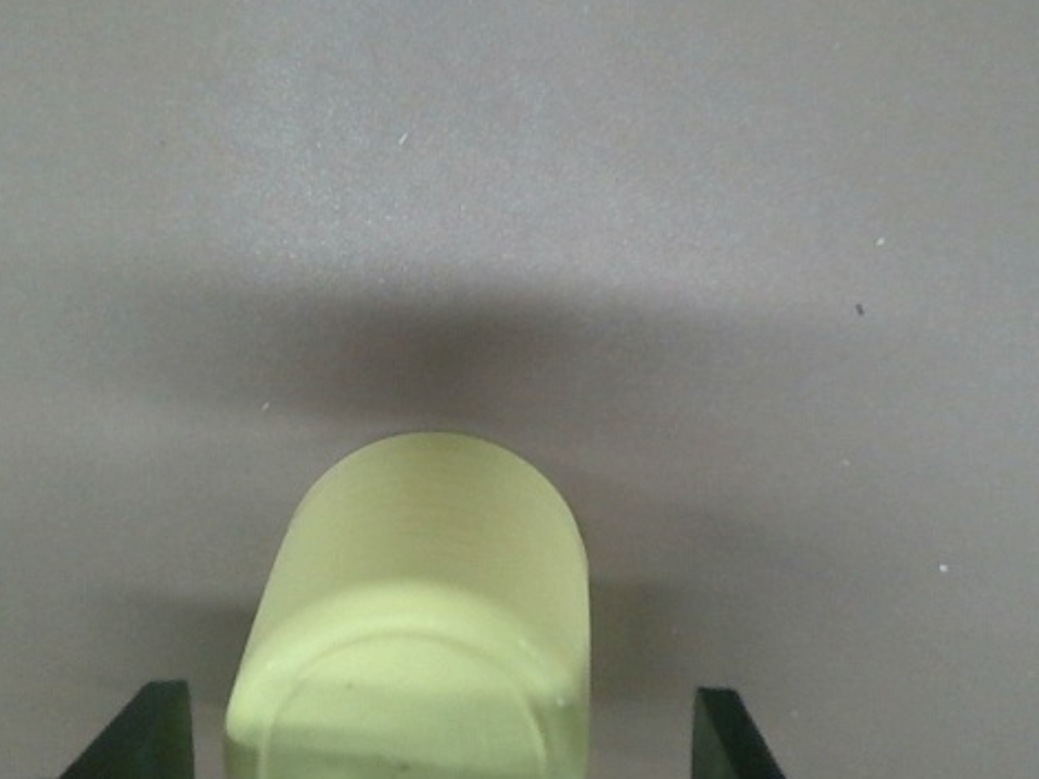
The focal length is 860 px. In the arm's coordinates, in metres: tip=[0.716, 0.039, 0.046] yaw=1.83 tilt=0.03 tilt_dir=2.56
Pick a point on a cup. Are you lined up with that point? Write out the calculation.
Cup: pixel (413, 671)
Spot straight below the gripper: (450, 709)
Offset right in the picture ≈ -0.003 m
Offset up in the picture ≈ 0.023 m
Picture right, in the arm's axes = (cos(yaw), sin(yaw)) = (cos(1.83), sin(1.83)) = (-0.256, 0.967)
Picture up, in the arm's axes = (-sin(yaw), cos(yaw)) = (-0.967, -0.256)
Move = offset right × picture right + offset up × picture up = -0.003 × (-0.256, 0.967) + 0.023 × (-0.967, -0.256) = (-0.021, -0.009) m
Goal = tip + move = (0.716, 0.039) + (-0.021, -0.009) = (0.695, 0.030) m
Length of the move = √((-0.021)² + (-0.009)²) = 0.023 m
Lined up (within 0.02 m)? 0.023 ≥ 0.02, so no
